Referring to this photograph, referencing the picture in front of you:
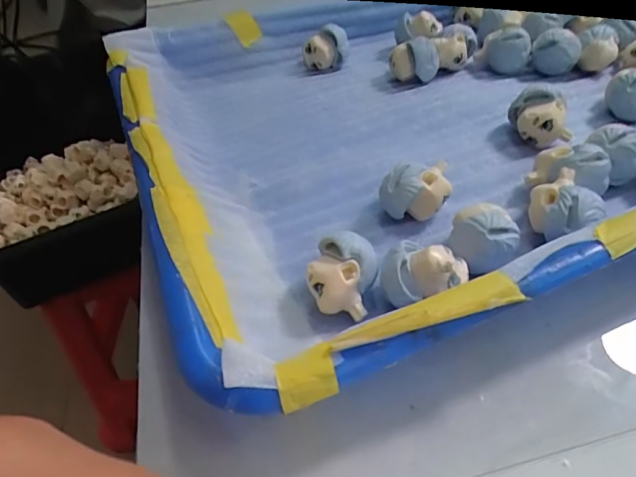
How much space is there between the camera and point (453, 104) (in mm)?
245

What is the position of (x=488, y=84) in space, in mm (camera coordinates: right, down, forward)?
(96, -87, 269)

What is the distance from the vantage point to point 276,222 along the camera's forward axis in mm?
203

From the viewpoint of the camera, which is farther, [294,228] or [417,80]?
[417,80]

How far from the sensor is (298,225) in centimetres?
20.0

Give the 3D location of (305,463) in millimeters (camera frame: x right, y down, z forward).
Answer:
(-3, 63, 134)

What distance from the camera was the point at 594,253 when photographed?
149 mm

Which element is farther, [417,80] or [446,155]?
[417,80]

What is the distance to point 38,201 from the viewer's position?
50.0 cm

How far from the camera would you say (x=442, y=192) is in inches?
7.40

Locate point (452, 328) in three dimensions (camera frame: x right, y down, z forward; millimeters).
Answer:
(38, 25, 134)

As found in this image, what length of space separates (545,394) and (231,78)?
24.4 cm

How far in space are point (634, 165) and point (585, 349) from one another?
86 mm

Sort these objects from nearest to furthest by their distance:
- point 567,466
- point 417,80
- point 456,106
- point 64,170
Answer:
point 567,466, point 456,106, point 417,80, point 64,170

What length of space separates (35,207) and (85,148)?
0.264ft

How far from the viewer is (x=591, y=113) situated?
0.243 metres

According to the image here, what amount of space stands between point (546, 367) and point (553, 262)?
0.034 meters

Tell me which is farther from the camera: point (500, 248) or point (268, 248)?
point (268, 248)

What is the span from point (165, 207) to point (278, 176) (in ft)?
0.199

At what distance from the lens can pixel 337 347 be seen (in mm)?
127

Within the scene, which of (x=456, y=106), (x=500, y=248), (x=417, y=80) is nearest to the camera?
(x=500, y=248)

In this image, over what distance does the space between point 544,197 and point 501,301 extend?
0.066m

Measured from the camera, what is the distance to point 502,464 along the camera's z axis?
0.438 ft
